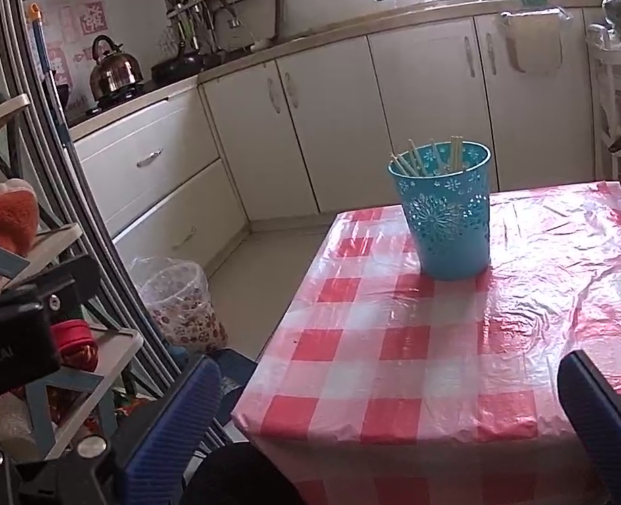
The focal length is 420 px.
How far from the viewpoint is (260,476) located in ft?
1.432

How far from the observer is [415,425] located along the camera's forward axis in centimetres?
35.5

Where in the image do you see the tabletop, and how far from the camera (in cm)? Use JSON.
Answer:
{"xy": [458, 365], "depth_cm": 40.3}

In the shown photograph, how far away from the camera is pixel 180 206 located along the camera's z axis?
1.542m

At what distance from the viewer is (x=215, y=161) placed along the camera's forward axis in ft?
5.670

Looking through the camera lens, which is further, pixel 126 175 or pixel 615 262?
pixel 126 175

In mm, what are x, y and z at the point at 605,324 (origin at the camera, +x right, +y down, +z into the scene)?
(311, 81, 359)

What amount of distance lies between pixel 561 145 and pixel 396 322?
1.126 meters

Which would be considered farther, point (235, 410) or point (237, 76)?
point (237, 76)

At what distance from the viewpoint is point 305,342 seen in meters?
0.514

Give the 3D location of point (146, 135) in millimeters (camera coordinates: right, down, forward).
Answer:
(-604, -409, 1382)

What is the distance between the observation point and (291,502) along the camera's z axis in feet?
1.391

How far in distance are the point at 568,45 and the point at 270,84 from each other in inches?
42.62

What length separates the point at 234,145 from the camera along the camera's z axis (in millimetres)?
1718

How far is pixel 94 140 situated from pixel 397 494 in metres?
1.265

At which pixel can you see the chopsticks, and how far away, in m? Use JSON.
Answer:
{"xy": [457, 154], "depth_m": 0.533}

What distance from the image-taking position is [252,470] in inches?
17.53

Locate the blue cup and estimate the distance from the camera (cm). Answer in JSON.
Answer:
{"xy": [448, 223], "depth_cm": 48.1}

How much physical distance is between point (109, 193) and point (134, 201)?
4.39 inches
